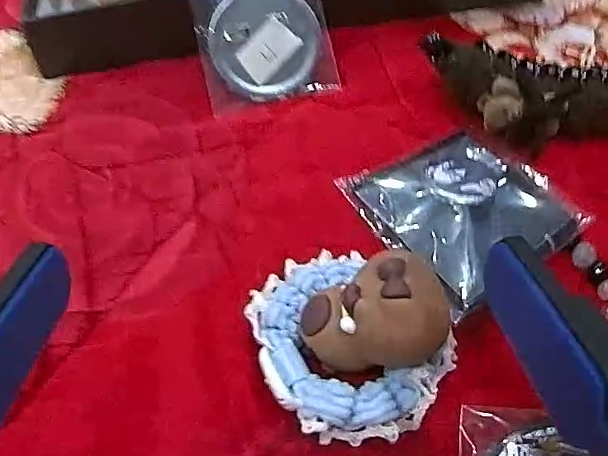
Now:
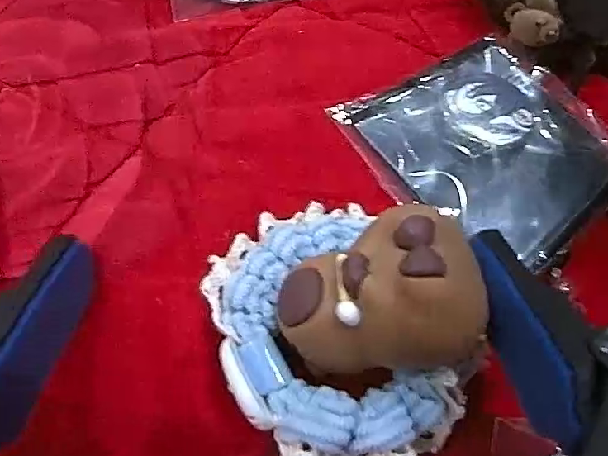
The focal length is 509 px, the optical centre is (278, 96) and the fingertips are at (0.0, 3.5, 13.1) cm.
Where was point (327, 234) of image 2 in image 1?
[334, 272]
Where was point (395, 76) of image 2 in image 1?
[387, 154]
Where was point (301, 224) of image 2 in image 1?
[315, 266]
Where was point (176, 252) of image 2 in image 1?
[224, 288]
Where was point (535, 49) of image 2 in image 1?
[504, 128]
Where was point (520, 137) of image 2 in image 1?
[485, 198]
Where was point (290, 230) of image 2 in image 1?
[307, 271]
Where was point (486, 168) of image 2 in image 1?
[456, 223]
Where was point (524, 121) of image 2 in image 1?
[488, 187]
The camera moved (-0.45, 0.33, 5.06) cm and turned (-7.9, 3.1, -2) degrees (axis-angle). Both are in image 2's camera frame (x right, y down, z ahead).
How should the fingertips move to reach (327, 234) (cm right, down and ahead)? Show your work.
Same point in image 1: (334, 272)
Lens distortion: too large to triangulate
Depth ~ 11.6 cm
Right of the camera = (x - centre x) * depth / focal length = (327 - 278) * 11.6 / 509 = 1.1 cm
Down from the camera = (y - centre y) * depth / focal length = (234 - 96) * 11.6 / 509 = 3.1 cm
Offset = (right, down, depth) - fingertips = (1.1, 3.1, 11.6) - (0.0, 3.5, 13.1) = (1.1, -0.4, -1.5) cm
Is that point where the fingertips would close? yes
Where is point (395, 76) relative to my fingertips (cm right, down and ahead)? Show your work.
Same point in image 1: (387, 154)
Lens distortion: small
Without the rotation = (387, 154) rotated by (7.9, -3.1, 2) degrees = (357, 87)
Parallax in x = 357 - 395 = -38 px
Pixels from centre = 357 - 278 = 79 px
Depth = (focal length * move right - pixels from centre * move ahead) / parallax = (509 * (-0.45) - 79 * 5.06) / (-38) = (-229.05 - 399.74) / (-38) = -628.79 / (-38) = 16.5 cm
Right of the camera = (x - centre x) * depth / focal length = (395 - 278) * 16.5 / 509 = 3.8 cm
Down from the camera = (y - centre y) * depth / focal length = (76 - 96) * 16.5 / 509 = -0.6 cm
Offset = (right, down, depth) - fingertips = (3.8, -0.6, 16.5) - (0.0, 3.5, 13.1) = (3.8, -4.1, 3.4) cm
Is that point where the fingertips would close? no
